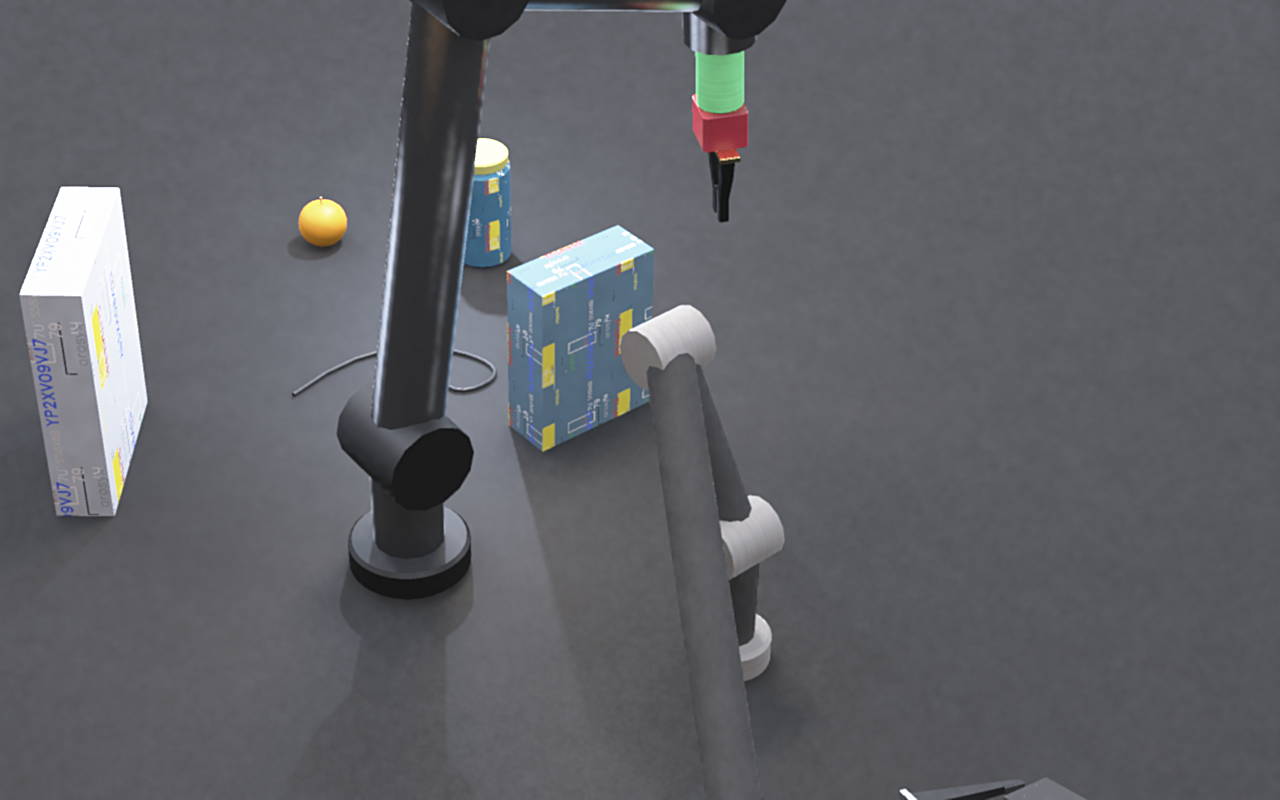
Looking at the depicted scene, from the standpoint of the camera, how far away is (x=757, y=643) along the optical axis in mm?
2170

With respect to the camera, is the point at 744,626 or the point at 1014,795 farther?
the point at 744,626

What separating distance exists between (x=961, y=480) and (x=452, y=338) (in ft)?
2.07

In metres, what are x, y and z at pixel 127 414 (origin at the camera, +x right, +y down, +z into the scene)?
(-0.557, 0.016, 2.414)

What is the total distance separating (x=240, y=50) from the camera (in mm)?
3210

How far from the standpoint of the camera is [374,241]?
2.81 m

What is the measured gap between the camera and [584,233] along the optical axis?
283.3 centimetres

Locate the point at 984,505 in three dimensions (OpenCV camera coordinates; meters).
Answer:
(0.373, 0.114, 2.408)

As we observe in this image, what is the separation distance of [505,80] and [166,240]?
599mm

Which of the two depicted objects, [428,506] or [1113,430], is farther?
[1113,430]

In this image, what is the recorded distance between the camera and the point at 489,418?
2.51 meters

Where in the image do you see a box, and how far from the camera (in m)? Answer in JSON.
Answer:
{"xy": [575, 335], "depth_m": 2.406}

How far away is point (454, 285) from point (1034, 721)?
69.7cm

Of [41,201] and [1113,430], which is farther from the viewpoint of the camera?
[41,201]

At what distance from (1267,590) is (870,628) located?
425mm

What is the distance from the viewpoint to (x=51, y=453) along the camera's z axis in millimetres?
2305

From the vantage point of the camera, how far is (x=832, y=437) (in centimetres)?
250.0

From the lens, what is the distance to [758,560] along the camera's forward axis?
210.3cm
